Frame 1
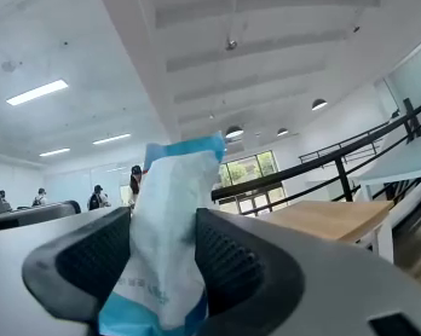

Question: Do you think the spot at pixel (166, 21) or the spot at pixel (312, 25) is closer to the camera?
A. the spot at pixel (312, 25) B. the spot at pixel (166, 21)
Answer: B. the spot at pixel (166, 21)

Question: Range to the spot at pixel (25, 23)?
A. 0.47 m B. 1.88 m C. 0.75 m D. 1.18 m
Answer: D. 1.18 m

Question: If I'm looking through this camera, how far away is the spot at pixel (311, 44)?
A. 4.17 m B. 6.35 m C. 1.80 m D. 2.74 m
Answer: A. 4.17 m

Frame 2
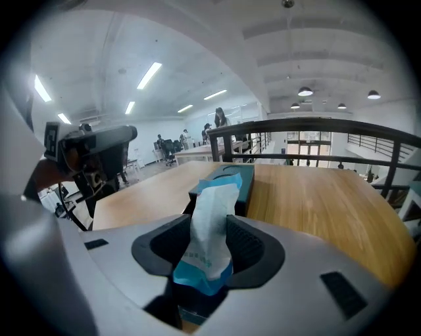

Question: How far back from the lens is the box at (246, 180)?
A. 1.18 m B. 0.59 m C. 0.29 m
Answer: C. 0.29 m

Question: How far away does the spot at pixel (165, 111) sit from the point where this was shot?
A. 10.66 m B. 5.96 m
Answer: B. 5.96 m

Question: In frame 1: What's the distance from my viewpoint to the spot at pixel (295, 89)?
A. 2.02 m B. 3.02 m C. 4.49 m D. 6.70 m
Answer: D. 6.70 m

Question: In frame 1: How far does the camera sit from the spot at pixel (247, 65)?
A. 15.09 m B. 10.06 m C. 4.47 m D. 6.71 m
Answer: C. 4.47 m

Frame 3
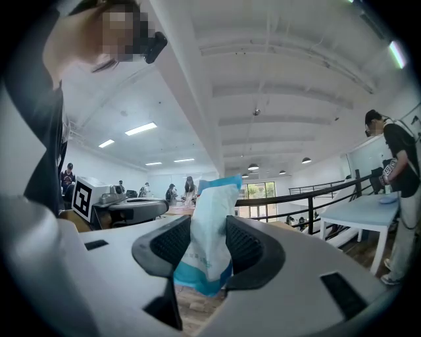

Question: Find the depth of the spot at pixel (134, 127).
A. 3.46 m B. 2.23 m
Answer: A. 3.46 m

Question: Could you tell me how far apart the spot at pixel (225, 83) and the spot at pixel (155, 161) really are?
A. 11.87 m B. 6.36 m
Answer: B. 6.36 m

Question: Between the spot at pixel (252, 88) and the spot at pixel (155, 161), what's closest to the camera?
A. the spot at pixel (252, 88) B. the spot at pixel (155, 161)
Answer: A. the spot at pixel (252, 88)

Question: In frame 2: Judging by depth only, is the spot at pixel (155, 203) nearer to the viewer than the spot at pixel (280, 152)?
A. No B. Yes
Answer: B. Yes

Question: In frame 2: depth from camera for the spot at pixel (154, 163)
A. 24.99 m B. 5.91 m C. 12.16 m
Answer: B. 5.91 m

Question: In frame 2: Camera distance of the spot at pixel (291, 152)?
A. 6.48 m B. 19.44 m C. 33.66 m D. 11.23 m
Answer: A. 6.48 m

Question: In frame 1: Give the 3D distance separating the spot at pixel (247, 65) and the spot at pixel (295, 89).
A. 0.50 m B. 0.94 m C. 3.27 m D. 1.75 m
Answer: C. 3.27 m

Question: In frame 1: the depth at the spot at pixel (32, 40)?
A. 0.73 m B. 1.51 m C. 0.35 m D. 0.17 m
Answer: B. 1.51 m

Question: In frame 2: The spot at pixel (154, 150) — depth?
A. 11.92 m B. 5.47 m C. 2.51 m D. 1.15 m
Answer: B. 5.47 m

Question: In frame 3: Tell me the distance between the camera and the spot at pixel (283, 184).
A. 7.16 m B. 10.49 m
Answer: A. 7.16 m

